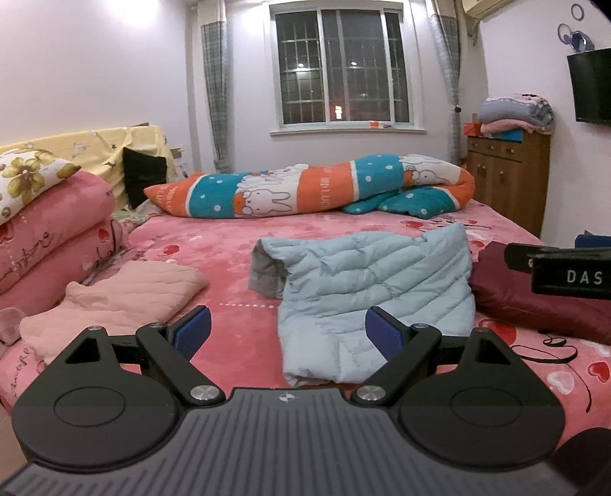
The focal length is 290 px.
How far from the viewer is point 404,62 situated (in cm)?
217.7

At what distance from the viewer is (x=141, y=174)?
144.3 centimetres

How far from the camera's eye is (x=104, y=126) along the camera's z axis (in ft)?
4.459

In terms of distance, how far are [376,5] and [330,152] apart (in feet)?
5.429

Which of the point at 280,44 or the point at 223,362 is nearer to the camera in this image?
the point at 223,362

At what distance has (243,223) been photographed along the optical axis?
0.931 meters

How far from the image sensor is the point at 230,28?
2.181 metres

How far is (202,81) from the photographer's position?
230.7 centimetres

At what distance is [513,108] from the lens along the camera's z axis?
3.991ft

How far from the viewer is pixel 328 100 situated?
8.090 feet

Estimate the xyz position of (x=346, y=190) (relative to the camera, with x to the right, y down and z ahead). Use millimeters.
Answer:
(200, -185, 1008)

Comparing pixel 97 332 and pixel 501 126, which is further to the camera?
pixel 501 126

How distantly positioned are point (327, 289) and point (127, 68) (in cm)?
202.3

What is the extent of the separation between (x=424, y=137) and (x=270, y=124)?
1466mm

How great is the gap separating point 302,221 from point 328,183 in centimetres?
21.3

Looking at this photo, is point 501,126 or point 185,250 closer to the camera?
point 185,250

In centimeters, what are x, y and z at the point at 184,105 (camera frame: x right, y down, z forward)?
(-98.9, -125.9, 226.3)

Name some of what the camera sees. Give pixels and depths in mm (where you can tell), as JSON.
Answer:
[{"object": "pink bed", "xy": [229, 248], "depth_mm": 747}, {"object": "dark red garment", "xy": [509, 293]}, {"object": "wall television", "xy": [592, 88]}, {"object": "floral pillow", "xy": [28, 178]}, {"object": "folded pink garment", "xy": [115, 301]}, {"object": "wooden cabinet", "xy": [508, 172], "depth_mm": 1466}]
